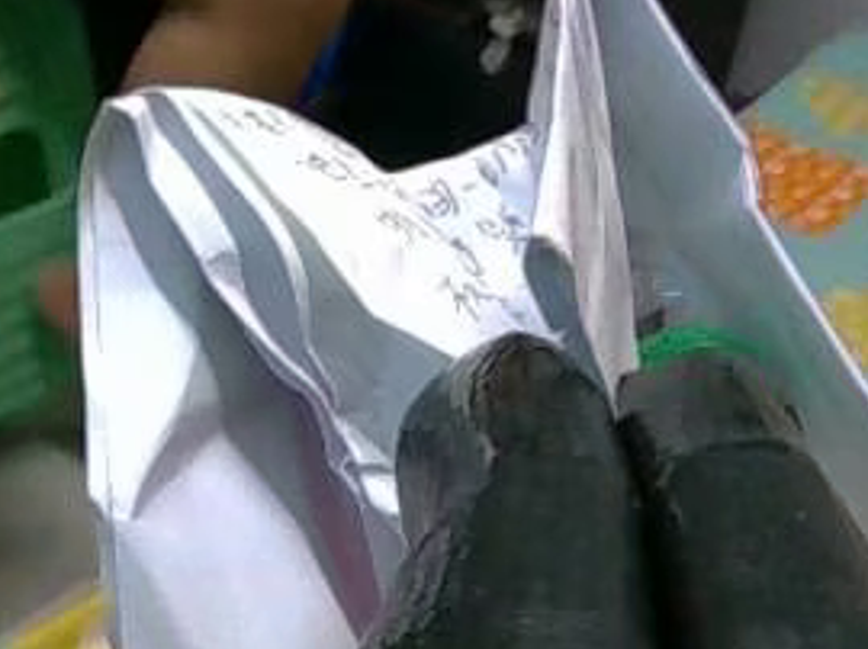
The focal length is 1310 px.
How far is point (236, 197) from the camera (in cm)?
12.4
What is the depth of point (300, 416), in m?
0.127
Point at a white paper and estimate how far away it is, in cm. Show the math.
Pixel: (278, 290)
Edges: (92, 477), (770, 235)
Apparent size = √((770 − 92)² + (477 − 235)²) = 720 px
Actual size ≈ 6.9 cm
Depth = focal length × actual size ÷ apparent size = 1310 × 6.9 ÷ 720 = 12.6 cm
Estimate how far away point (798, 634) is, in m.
0.063
